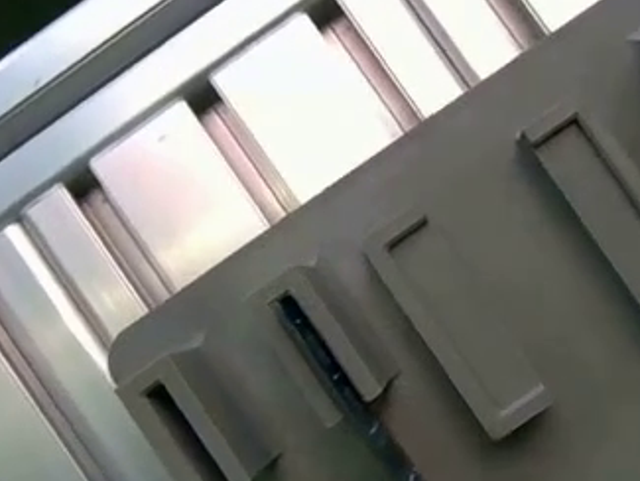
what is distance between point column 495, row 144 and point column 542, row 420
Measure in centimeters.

I get 7cm.

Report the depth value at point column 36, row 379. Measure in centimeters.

About 22cm.

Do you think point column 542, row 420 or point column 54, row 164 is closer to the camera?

Closer: point column 542, row 420

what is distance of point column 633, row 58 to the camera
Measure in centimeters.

Point column 633, row 58 sits about 19cm away.

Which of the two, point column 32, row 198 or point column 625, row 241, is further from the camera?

It would be point column 32, row 198.

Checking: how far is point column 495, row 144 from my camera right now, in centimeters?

Close to 19cm.

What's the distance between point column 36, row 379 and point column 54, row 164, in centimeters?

The distance is about 6cm.

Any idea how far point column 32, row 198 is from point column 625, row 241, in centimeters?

roughly 16cm

